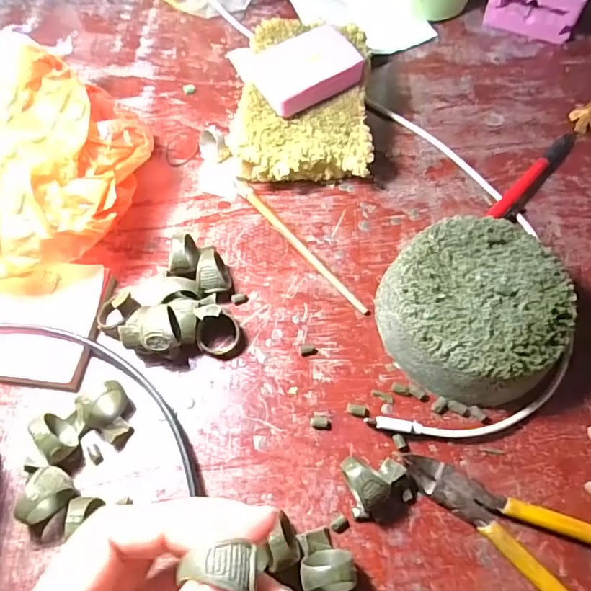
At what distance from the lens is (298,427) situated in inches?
10.87

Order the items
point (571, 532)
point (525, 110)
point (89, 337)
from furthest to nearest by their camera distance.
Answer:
point (525, 110)
point (89, 337)
point (571, 532)

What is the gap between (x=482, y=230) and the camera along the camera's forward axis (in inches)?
11.45

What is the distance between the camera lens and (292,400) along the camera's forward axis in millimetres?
283

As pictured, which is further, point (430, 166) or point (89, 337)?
point (430, 166)

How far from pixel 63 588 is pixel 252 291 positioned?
0.193 meters

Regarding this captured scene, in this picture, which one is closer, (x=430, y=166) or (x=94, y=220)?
(x=94, y=220)

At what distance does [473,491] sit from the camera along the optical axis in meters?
0.253

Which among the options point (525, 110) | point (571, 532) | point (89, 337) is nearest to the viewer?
point (571, 532)

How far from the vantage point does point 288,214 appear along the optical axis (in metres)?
0.348

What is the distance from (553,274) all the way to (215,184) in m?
0.232

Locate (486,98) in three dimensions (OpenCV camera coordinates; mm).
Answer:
(162, -167, 410)

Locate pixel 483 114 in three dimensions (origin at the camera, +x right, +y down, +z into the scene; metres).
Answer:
(0.156, -0.150, 0.401)

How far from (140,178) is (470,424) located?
282mm

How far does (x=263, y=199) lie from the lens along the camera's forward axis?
13.91 inches

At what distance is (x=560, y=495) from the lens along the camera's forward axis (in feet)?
0.864

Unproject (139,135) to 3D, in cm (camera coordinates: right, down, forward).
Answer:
(-10.1, -10.4, 31.4)

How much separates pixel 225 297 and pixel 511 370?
172 millimetres

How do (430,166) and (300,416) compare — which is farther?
(430,166)

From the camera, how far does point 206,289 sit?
0.300 meters

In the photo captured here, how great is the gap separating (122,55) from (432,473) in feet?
1.362

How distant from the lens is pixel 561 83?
422mm

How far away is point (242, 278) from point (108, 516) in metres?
0.177
